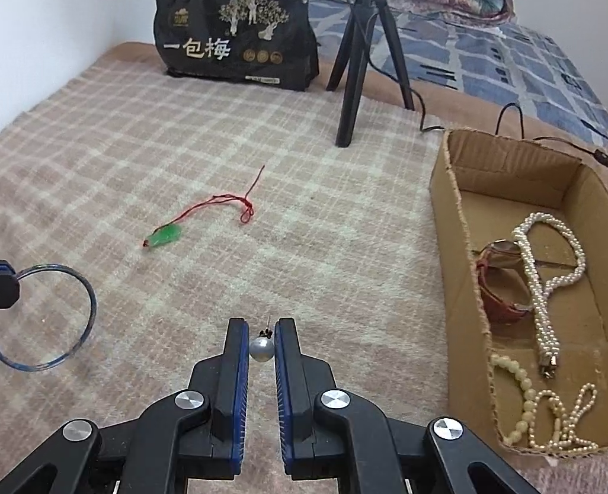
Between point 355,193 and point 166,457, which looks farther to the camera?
point 355,193

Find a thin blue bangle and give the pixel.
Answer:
(44,316)

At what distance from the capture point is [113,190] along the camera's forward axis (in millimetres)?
310

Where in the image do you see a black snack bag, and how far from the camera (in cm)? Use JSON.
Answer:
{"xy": [236, 37], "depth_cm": 42.0}

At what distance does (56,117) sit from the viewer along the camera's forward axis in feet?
1.341

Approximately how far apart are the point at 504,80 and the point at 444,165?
518mm

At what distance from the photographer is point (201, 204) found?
0.300 m

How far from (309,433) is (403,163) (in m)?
0.315

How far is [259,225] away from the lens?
11.30 inches

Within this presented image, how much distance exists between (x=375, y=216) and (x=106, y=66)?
0.546 m

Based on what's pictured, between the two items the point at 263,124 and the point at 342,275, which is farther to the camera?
the point at 263,124

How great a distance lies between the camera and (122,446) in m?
0.064

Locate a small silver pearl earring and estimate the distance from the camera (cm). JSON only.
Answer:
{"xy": [261, 348], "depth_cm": 11.9}

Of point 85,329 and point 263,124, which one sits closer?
point 85,329

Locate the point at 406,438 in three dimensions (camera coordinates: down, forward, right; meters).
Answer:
(0.044, 0.073, 0.024)

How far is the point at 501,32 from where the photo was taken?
2.885 ft

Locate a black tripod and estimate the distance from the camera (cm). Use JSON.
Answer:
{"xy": [358, 61], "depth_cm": 34.0}

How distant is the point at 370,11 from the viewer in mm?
315

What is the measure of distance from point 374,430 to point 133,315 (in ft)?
0.673

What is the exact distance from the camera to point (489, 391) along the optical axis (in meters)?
0.141

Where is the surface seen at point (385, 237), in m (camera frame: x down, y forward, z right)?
(-0.007, 0.283, 0.064)
